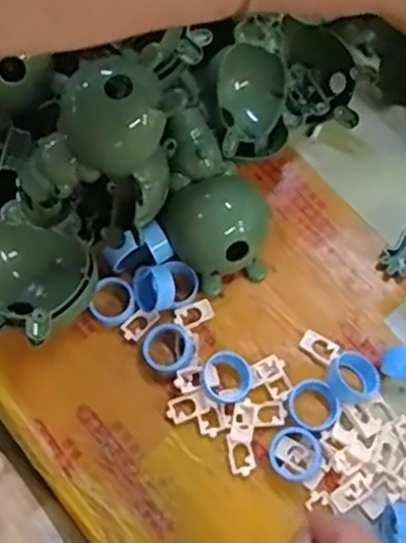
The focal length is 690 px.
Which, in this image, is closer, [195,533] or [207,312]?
[195,533]

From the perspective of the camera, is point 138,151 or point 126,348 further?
point 126,348

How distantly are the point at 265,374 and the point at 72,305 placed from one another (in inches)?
4.36

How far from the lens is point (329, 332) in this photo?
39.2cm

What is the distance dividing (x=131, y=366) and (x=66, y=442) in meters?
0.052

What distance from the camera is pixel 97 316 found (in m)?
0.385

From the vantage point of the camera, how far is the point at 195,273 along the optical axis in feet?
1.291

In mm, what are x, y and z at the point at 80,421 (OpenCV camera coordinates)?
(-66, 80, 377)

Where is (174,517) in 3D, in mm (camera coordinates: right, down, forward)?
(-14, 125, 360)

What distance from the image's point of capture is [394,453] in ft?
1.205

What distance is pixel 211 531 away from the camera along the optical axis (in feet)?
1.170

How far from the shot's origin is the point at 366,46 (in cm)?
45.4

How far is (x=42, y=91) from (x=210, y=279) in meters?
0.141

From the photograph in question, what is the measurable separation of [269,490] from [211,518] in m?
0.033

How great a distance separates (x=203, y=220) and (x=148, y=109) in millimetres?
71

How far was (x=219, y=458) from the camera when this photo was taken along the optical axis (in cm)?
36.8

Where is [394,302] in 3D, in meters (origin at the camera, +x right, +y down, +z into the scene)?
(0.111, 0.018, 0.400)

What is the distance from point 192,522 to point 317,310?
133mm

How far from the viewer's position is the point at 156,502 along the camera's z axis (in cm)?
36.2

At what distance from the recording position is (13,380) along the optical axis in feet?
1.260

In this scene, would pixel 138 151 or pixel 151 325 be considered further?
pixel 151 325
